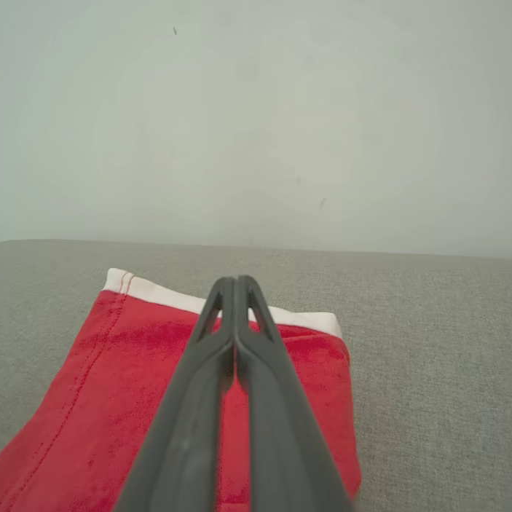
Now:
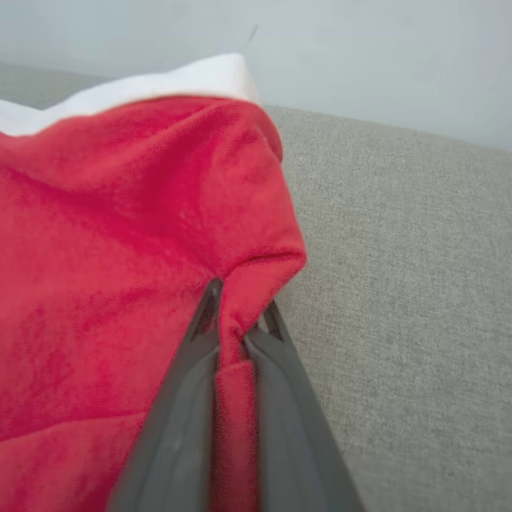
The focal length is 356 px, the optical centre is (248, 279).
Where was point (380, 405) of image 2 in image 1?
[484, 428]
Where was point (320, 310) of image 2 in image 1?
[427, 375]
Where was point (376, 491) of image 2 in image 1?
[496, 478]
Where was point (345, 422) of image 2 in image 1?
[463, 438]
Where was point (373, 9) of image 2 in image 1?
[411, 181]
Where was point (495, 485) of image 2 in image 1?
out of view
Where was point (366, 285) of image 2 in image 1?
[455, 358]
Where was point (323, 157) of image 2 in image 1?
[401, 282]
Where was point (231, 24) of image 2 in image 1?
[309, 203]
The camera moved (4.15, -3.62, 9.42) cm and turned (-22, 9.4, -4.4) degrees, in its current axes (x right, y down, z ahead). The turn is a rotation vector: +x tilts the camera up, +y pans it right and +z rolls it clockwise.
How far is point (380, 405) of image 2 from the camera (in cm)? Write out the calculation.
Same point in image 1: (484, 428)
Lens distortion: too large to triangulate
Estimated depth ≈ 12.6 cm
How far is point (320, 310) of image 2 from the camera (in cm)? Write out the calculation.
Same point in image 1: (427, 375)
Lens distortion: small
Corrected for the turn = (427, 375) rotated by (22, -9.4, 4.4) degrees = (352, 244)
Shift in y = 244 - 310 = -66 px
Pixels from centre = 244 - 279 = -35 px
Depth = (focal length * move down - pixels from centre * move ahead) / shift = (356 * (-3.62) - (-35) * 9.42) / (-66) = (-1288.72 - (-329.7)) / (-66) = -959.02 / (-66) = 14.5 cm
